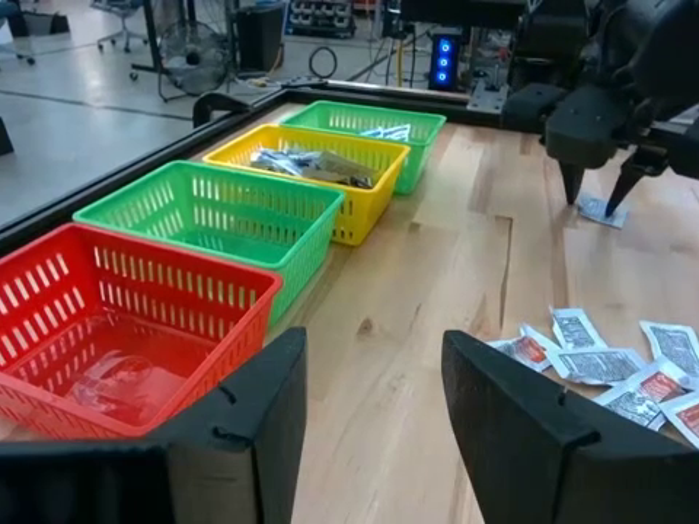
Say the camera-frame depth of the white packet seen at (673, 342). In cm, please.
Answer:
About 31.6 centimetres.
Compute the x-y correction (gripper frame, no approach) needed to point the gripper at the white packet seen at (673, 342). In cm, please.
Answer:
Shift 21.7 centimetres to the right and 10.0 centimetres down.
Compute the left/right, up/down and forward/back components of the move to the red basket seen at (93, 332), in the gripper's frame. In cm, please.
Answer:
The TCP reaches the red basket seen at (93, 332) after a tool-frame translation of 17.1 centimetres to the left, 9.1 centimetres down and 17.9 centimetres forward.
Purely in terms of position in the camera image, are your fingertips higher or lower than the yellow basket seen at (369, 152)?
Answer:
The fingertips are lower in the camera image.
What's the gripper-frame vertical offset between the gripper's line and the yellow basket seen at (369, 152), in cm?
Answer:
You need 0.2 centimetres up.
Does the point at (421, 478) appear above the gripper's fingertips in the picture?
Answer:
No.
